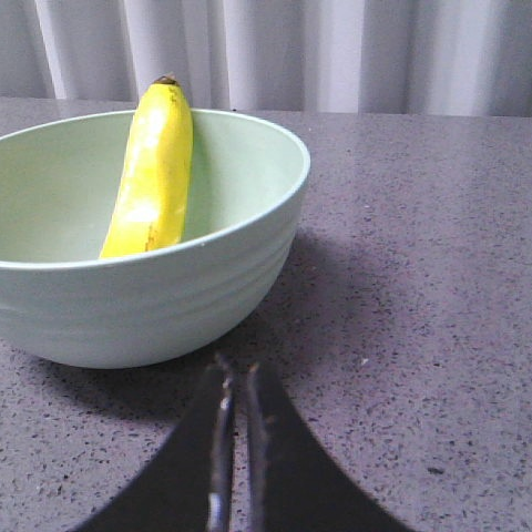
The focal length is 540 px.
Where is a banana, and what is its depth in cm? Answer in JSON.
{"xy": [152, 200], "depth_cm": 31.0}
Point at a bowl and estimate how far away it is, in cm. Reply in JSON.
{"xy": [9, 221], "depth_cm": 32.7}
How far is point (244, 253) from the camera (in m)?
0.22
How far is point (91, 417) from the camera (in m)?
0.26
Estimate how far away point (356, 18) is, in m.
0.60
